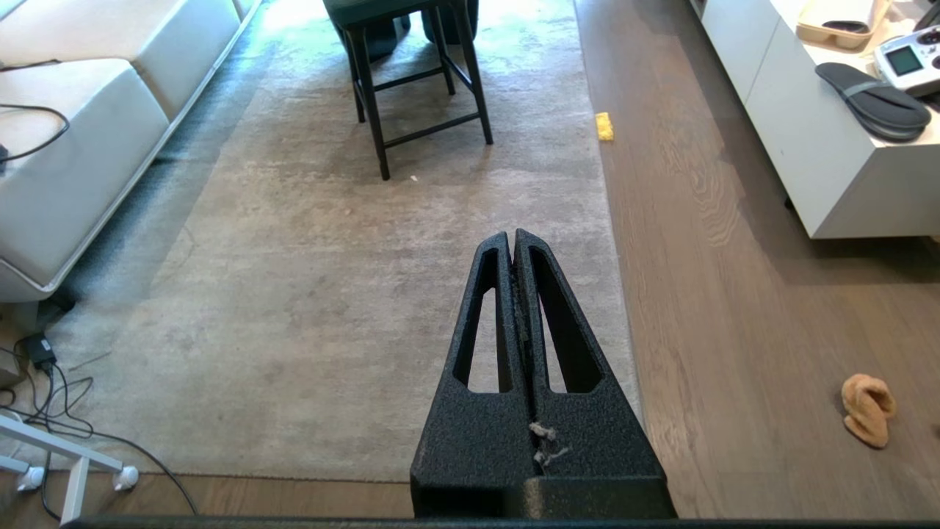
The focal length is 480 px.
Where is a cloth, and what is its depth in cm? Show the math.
Location: (869, 399)
Opposite edges: (858, 439), (874, 377)
Size in the image = sqrt((874 - 858)**2 + (439 - 377)**2) = 64 px
Real size ~ 13.9 cm
Distance from the camera = focal length * real size / size in the image = 480 * 13.9 / 64 = 104.2 cm
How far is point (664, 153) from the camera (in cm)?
162.8
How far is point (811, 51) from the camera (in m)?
1.19
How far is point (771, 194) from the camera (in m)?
1.47
